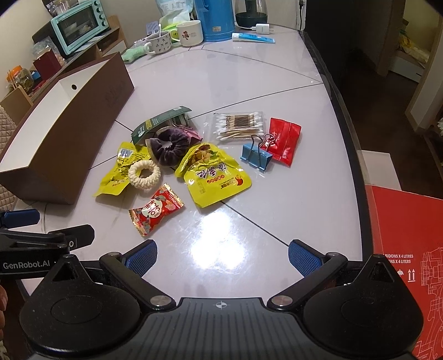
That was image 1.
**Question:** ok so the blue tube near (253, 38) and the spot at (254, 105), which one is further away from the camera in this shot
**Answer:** the blue tube near (253, 38)

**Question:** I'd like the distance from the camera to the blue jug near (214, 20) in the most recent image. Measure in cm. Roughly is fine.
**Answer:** 49 centimeters

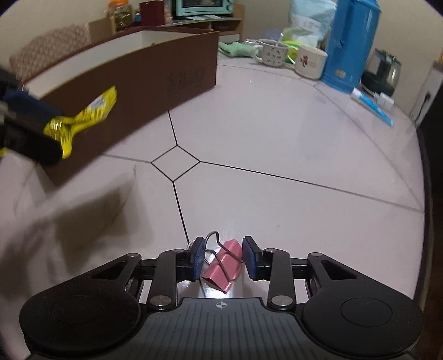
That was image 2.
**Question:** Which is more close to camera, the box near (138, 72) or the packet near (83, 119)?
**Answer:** the packet

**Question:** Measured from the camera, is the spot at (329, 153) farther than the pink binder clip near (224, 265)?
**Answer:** yes

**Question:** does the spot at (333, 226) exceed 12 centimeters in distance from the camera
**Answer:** yes

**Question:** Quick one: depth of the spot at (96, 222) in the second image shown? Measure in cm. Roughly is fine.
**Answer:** 19 centimeters

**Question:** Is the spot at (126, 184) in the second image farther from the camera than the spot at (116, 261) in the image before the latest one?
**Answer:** yes

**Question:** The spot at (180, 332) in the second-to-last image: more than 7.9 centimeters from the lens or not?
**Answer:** no

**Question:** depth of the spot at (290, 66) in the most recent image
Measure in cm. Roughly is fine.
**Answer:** 49 centimeters

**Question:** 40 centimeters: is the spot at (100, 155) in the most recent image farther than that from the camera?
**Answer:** no

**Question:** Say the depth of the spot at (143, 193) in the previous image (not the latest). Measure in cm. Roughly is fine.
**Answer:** 29 centimeters

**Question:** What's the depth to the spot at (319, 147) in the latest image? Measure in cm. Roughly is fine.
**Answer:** 29 centimeters

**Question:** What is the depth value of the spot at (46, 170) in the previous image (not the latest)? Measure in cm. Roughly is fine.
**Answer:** 23 centimeters

